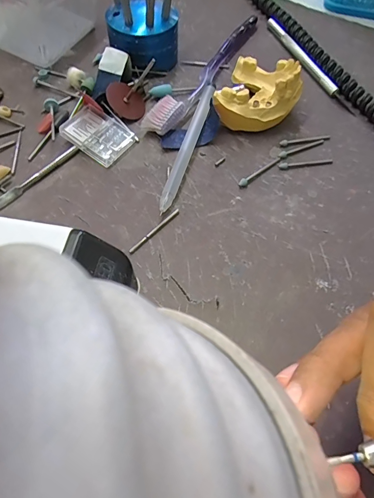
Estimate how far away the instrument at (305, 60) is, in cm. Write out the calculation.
Edge pixels: (267, 20), (354, 115)
Actual span ≈ 11.5 cm
Apparent span = sqrt((354 - 267)^2 + (115 - 20)^2) = 129 px
Focal length ≈ 370 px
Depth = focal length * actual span / apparent span = 370 * 11.5 / 129 = 33.0 cm
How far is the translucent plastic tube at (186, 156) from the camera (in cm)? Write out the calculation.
Edge pixels: (211, 84), (161, 214)
Actual span ≈ 10.2 cm
Apparent span = sqrt((211 - 161)^2 + (214 - 84)^2) = 139 px
Depth = focal length * actual span / apparent span = 370 * 10.2 / 139 = 27.2 cm
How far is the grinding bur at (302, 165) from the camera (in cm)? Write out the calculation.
Edge pixels: (278, 167), (332, 160)
Actual span ≈ 4.0 cm
Apparent span = sqrt((332 - 278)^2 + (167 - 160)^2) = 54 px
Depth = focal length * actual span / apparent span = 370 * 4.0 / 54 = 27.4 cm
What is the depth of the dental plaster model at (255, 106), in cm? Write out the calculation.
Edge pixels: (213, 94), (301, 94)
Actual span ≈ 6.8 cm
Apparent span = 301 - 213 = 88 px
Depth = focal length * actual span / apparent span = 370 * 6.8 / 88 = 28.6 cm
